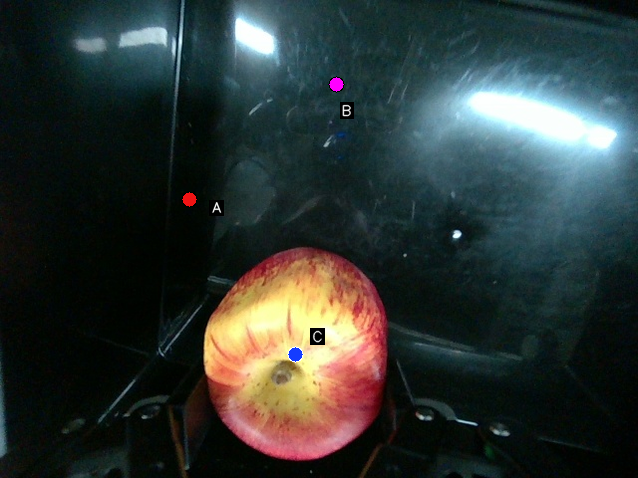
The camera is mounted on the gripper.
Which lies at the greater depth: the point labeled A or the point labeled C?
The point labeled A sits farther back.

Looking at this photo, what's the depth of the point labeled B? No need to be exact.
Roughly 0.18 metres.

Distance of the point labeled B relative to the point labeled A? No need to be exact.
Somewhere around 0.09 metres.

